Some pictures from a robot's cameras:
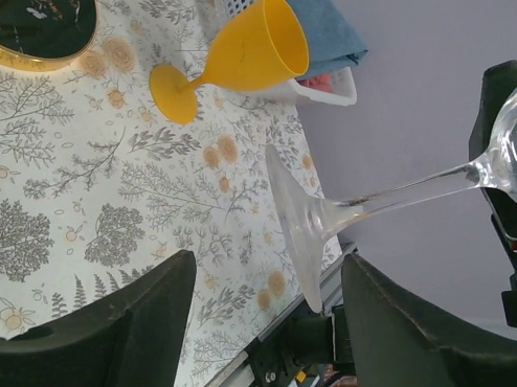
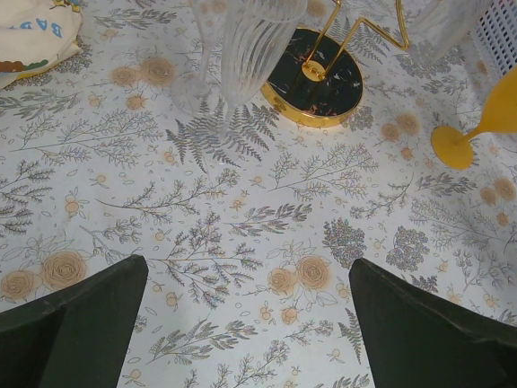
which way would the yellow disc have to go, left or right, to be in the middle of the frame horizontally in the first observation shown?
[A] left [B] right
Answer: [B] right
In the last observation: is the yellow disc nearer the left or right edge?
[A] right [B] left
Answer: [A] right
